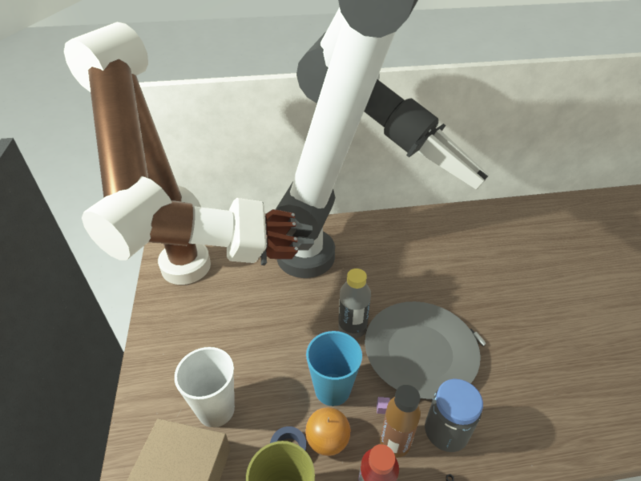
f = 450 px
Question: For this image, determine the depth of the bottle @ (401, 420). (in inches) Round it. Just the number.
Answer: 22

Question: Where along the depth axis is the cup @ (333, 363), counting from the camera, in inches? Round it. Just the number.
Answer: 28

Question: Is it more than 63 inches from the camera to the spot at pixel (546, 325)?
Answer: No

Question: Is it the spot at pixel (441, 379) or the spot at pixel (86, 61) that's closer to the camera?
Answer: spot at pixel (86, 61)

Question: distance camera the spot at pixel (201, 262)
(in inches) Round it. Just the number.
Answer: 34

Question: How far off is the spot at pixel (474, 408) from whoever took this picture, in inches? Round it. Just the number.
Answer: 23

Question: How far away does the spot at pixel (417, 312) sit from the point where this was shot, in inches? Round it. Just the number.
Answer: 31

